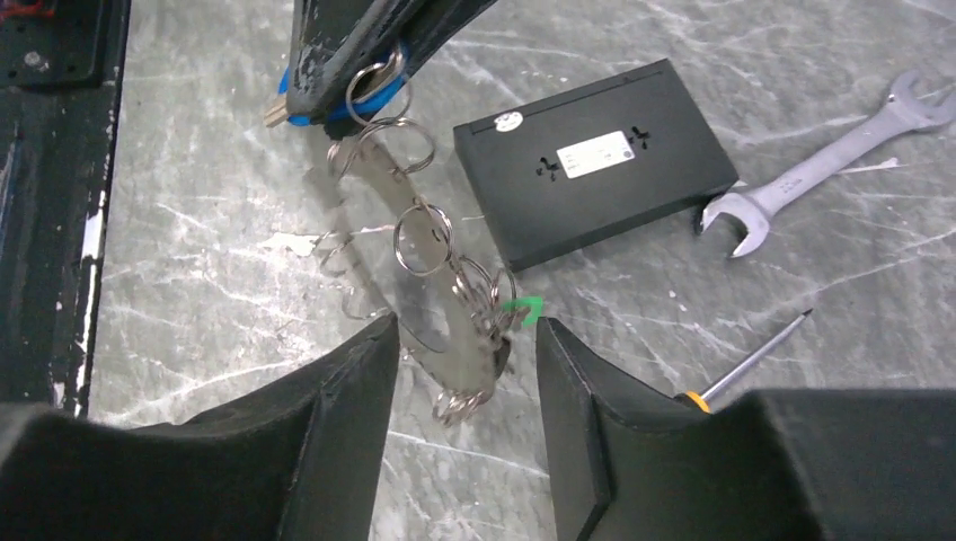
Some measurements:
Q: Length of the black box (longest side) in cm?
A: 15.9 cm
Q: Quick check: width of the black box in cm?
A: 10.0 cm
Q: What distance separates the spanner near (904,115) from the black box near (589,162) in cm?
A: 23.9 cm
